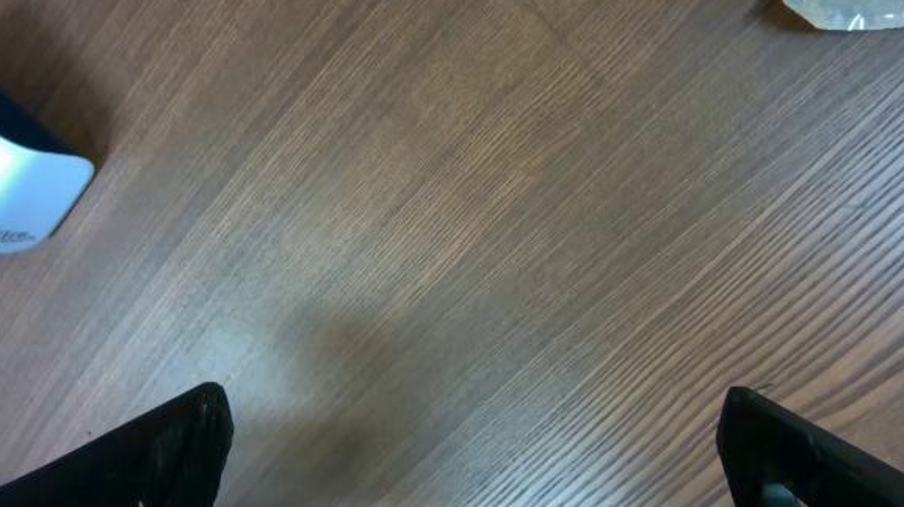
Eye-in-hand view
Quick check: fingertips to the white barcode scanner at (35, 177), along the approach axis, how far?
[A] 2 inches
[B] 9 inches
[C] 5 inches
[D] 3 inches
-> [B] 9 inches
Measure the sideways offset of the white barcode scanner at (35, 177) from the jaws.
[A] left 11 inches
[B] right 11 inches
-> [A] left 11 inches
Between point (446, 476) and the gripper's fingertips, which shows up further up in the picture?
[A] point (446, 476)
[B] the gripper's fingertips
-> [B] the gripper's fingertips
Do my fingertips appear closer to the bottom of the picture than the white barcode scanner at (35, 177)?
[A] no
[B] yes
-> [B] yes
